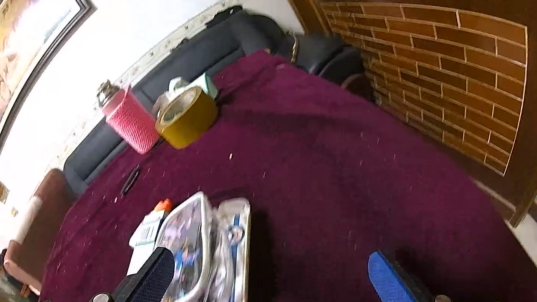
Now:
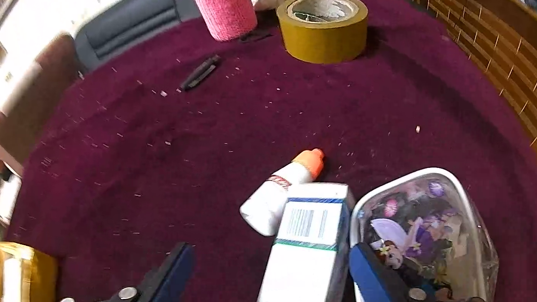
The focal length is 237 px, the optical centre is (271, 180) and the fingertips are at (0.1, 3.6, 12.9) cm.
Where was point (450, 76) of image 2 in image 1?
[267, 102]
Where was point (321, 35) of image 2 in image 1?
[176, 127]
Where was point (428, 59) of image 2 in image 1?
[254, 98]
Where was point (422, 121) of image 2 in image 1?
[235, 149]
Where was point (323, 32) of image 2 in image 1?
[175, 125]
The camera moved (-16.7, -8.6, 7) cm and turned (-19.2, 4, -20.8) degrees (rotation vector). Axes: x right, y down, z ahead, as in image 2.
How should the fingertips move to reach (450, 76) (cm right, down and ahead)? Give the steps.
Match in image 1: (267, 102)
Lens distortion: too large to triangulate
Depth: about 18.8 cm
Right of the camera: about 20.0 cm
Down from the camera: about -11.7 cm
Offset = (right, down, depth) - fingertips = (20.0, -11.7, 18.8) - (0.1, 3.6, 12.9) = (19.9, -15.3, 5.9) cm
Between the fingers? no
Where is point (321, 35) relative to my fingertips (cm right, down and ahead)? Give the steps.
Match in image 1: (176, 127)
Lens distortion: too large to triangulate
Depth: about 21.0 cm
Right of the camera: about 5.3 cm
Down from the camera: about -15.2 cm
Offset = (right, down, depth) - fingertips = (5.3, -15.2, 21.0) - (0.1, 3.6, 12.9) = (5.2, -18.8, 8.1) cm
Between the fingers? no
